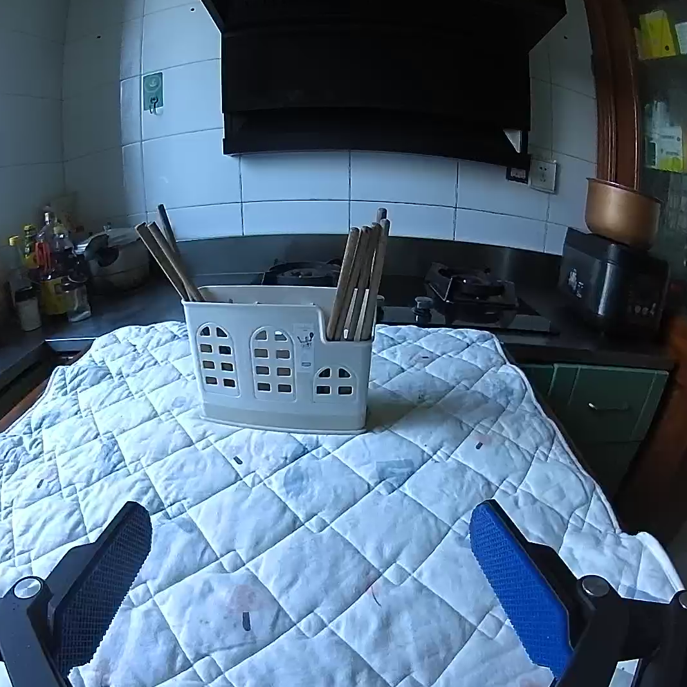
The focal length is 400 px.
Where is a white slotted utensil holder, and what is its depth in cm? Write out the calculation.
Position in the image: (267, 366)
Edges: (192, 358), (370, 358)
Size in the image = 370 - 192 = 178 px
Real size: about 18.9 cm
Distance = focal length * real size / size in the image = 400 * 18.9 / 178 = 42.5 cm
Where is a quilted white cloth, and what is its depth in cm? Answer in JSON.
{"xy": [310, 613], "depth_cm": 24.6}
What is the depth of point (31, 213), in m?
0.934
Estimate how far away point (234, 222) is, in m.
1.147
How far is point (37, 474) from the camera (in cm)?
36.0
